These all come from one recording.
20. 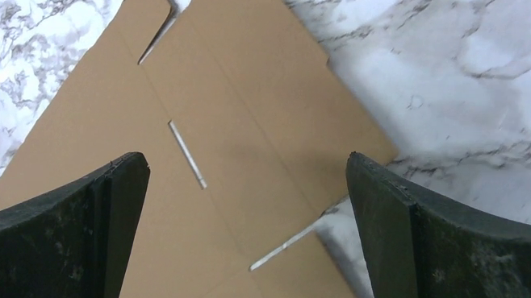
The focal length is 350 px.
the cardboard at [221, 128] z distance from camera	24.3 centimetres
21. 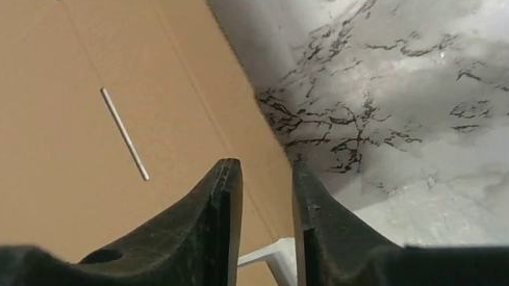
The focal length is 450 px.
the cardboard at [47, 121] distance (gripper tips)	20.7 centimetres
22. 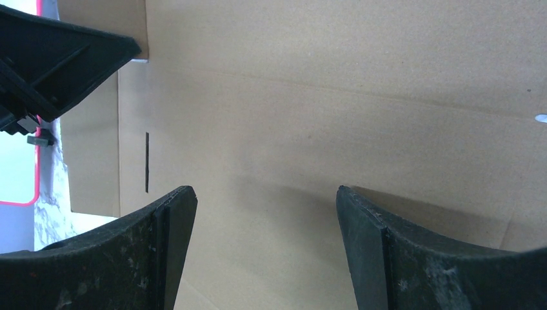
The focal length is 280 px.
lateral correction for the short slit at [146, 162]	left
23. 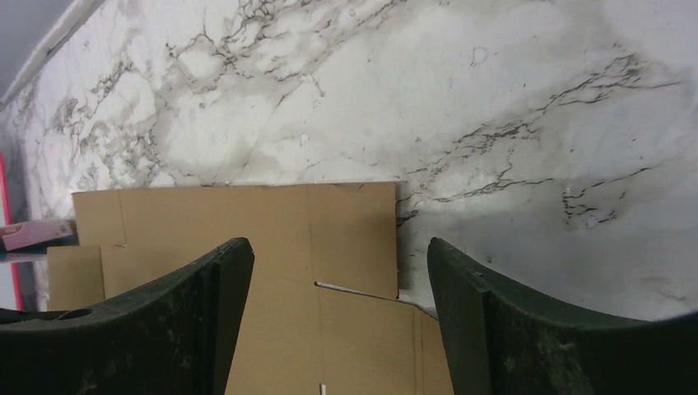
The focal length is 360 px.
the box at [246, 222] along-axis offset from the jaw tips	6.3 centimetres
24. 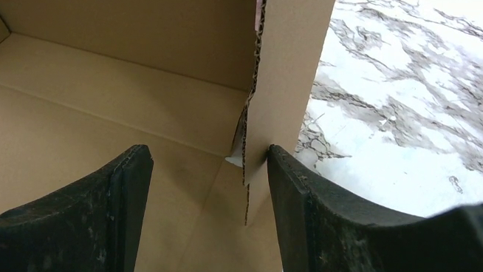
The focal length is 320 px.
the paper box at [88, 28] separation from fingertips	18.0 centimetres
